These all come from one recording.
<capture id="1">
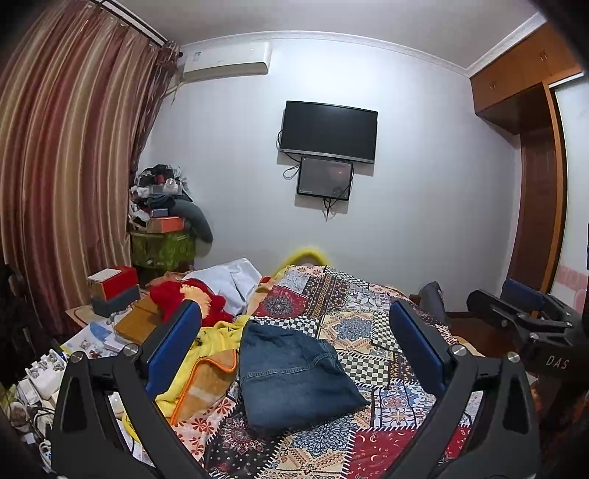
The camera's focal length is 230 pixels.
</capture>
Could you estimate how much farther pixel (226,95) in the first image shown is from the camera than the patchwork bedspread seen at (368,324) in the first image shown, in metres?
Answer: 1.0 m
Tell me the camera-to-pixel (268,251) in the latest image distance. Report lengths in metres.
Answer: 1.9 m
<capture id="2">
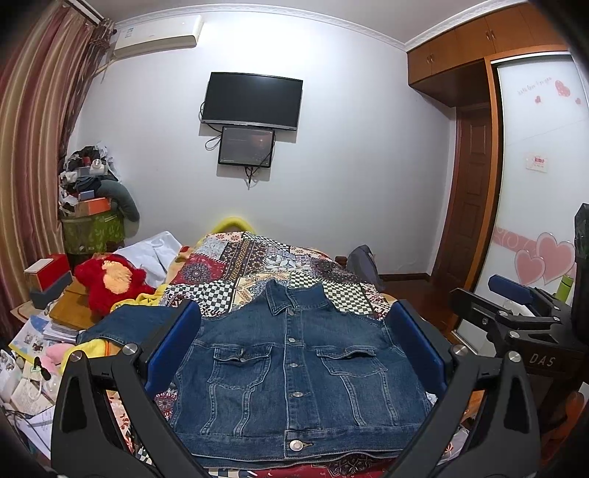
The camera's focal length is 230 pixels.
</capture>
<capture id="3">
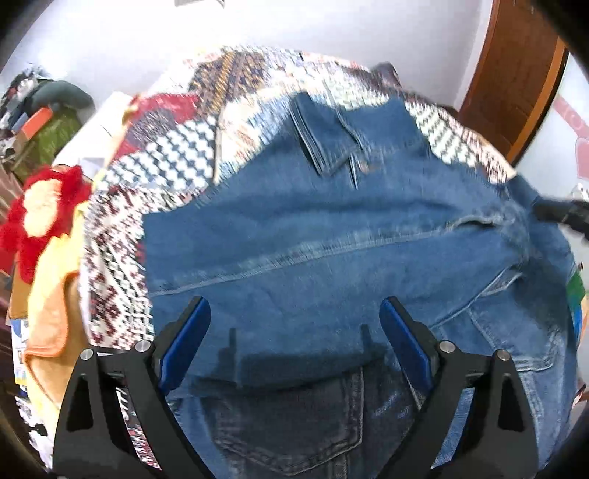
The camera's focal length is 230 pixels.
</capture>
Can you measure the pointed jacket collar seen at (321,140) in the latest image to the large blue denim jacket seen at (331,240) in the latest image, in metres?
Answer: 0.1 m
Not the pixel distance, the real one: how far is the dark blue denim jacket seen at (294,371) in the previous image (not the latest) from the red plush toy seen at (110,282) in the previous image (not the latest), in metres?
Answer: 0.6 m
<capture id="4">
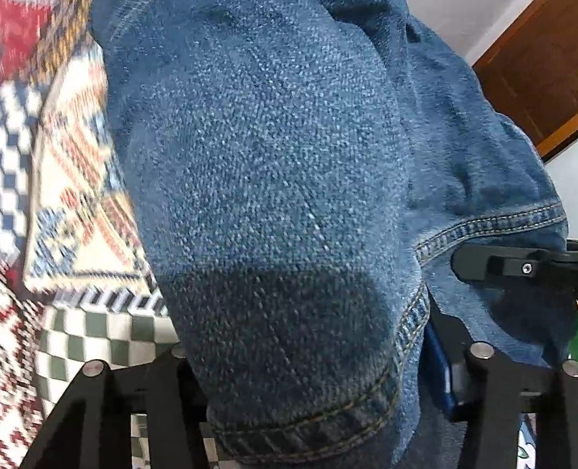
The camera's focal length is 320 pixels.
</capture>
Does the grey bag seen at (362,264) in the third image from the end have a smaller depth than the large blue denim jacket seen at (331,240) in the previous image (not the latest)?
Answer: no
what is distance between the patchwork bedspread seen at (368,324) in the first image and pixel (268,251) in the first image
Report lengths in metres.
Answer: 1.3 m
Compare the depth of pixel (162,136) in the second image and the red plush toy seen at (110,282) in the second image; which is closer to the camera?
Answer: the red plush toy seen at (110,282) in the second image
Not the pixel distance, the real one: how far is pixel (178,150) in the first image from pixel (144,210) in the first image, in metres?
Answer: 0.7 m
